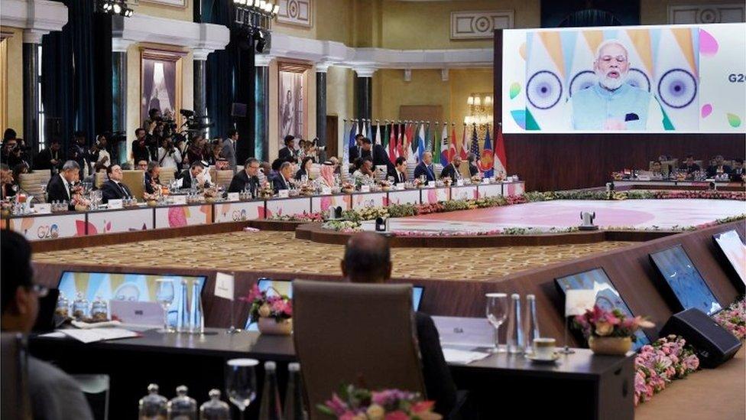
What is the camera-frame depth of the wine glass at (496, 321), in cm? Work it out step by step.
Opposite edges: (496, 292), (496, 351)
Physical size across the line of sight ~ 19.0 cm
Size in pixels = 351 - 292 = 59 px
Focal length ~ 2410 px
Depth = focal length * physical size / size in pixels = 2410 * 19.0 / 59 = 776.1 cm
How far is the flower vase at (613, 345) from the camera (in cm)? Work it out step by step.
Opposite edges: (589, 345), (632, 346)
Physical size across the line of sight ~ 14.3 cm
Size in pixels = sqrt((632 - 589)**2 + (346 - 345)**2) = 43 px
Depth = focal length * physical size / size in pixels = 2410 * 14.3 / 43 = 801.5 cm
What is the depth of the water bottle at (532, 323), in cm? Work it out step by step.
Opposite edges: (528, 294), (530, 351)
Physical size across the line of sight ~ 19.0 cm
Size in pixels = sqrt((530 - 528)**2 + (351 - 294)**2) = 57 px
Depth = focal length * physical size / size in pixels = 2410 * 19.0 / 57 = 803.3 cm
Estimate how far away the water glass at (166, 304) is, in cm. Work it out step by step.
Opposite edges: (164, 278), (168, 330)
Physical size across the line of sight ~ 18.7 cm
Size in pixels = sqrt((168 - 164)**2 + (330 - 278)**2) = 52 px
Depth = focal length * physical size / size in pixels = 2410 * 18.7 / 52 = 866.7 cm
